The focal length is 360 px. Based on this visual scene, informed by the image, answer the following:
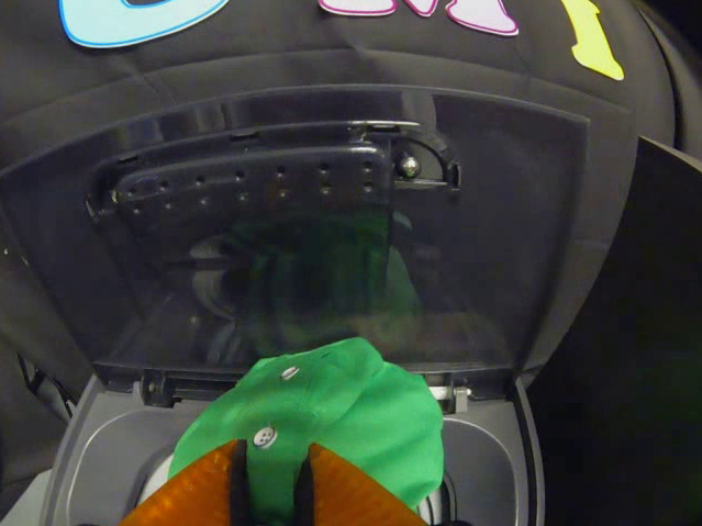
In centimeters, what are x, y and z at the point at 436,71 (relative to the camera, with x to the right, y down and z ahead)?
(14.9, -33.8, 47.2)

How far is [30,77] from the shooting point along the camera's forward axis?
31.2 centimetres

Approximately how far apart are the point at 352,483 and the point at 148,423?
232 millimetres

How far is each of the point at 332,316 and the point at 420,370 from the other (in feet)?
0.289

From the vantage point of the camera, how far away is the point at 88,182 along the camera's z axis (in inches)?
6.09

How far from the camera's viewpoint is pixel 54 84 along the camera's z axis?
1.112 feet

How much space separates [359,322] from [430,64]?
0.478 m

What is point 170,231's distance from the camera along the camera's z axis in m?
0.175

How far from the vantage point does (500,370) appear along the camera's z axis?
253 mm

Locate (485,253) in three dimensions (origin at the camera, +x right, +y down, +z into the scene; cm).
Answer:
(7.8, -0.8, 19.8)

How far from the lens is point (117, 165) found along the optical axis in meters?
0.152

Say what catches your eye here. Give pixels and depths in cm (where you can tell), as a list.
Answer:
- washing machine (90, 465): 19.0 cm
- raised lid (530, 223)
- green shirt (333, 420)

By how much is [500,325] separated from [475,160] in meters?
0.129

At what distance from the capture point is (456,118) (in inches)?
6.05

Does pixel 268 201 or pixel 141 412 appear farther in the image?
pixel 141 412

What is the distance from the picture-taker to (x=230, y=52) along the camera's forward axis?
401 mm

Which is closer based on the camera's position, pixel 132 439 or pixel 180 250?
pixel 180 250
